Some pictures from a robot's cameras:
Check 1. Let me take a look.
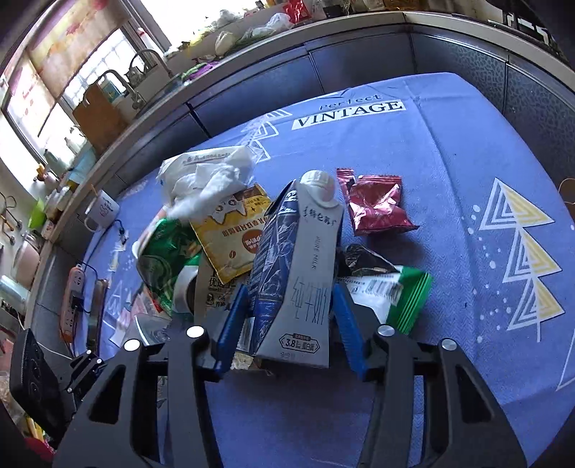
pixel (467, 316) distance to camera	108 millimetres
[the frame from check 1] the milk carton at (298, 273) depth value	112 millimetres
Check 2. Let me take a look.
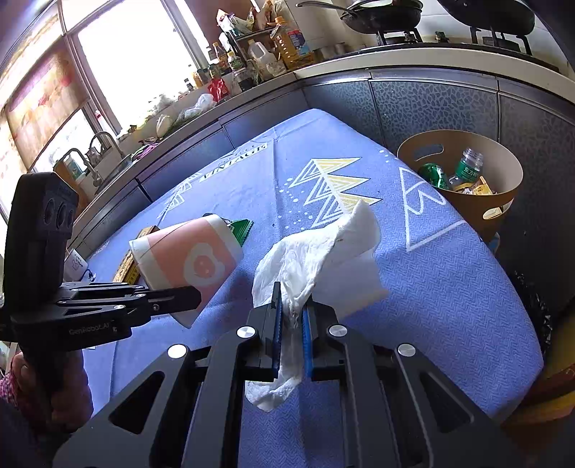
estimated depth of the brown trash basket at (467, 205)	193 millimetres
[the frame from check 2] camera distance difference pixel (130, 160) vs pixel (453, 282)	620 millimetres
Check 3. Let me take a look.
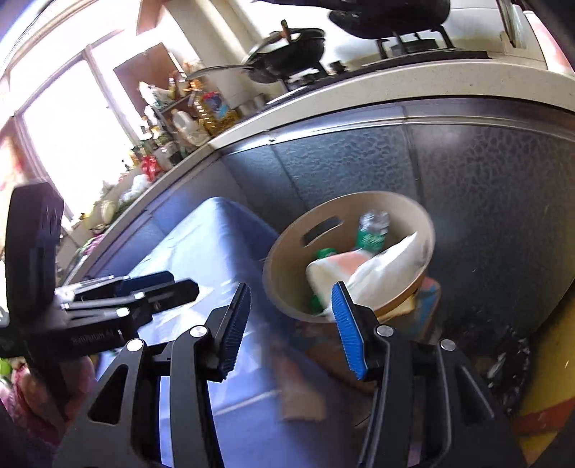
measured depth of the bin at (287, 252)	329 millimetres
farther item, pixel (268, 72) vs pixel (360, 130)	pixel (268, 72)
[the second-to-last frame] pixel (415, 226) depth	158 millimetres
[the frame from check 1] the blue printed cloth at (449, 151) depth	174 millimetres
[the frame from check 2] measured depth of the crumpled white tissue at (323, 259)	104 millimetres
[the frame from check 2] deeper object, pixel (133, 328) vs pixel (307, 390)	pixel (133, 328)
